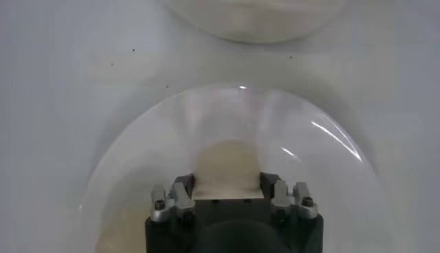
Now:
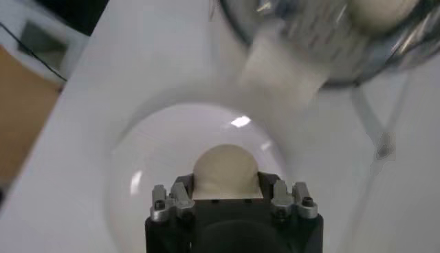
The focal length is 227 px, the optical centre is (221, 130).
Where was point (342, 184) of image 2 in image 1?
out of view
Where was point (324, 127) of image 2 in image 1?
[376, 54]
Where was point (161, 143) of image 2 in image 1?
[148, 177]
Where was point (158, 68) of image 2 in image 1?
[103, 73]
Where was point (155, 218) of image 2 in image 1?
on the gripper
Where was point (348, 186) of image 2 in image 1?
out of view
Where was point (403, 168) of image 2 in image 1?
out of view
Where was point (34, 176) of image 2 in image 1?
out of view
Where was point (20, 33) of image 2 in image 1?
out of view
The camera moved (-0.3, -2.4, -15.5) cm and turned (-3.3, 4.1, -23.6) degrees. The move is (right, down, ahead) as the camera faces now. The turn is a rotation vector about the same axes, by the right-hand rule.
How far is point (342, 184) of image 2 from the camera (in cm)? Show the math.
Same point in image 1: out of view, so can't triangulate
Depth ≈ 45.3 cm
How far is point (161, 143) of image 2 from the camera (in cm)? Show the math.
Same point in image 1: (148, 177)
Lens distortion: small
With the camera's turn undone = (148, 177) rotated by (3.3, -4.1, 23.6) degrees = (120, 128)
Disparity in x = 120 - 161 = -41 px
Pixels from centre = 120 - 221 = -101 px
Depth = (focal length · move right - pixels from centre · move ahead) / disparity = (227 · (-0.3) - (-101) · (-15.5)) / (-41) = (-68.1 - 1565.5) / (-41) = -1633.6 / (-41) = 39.8 cm
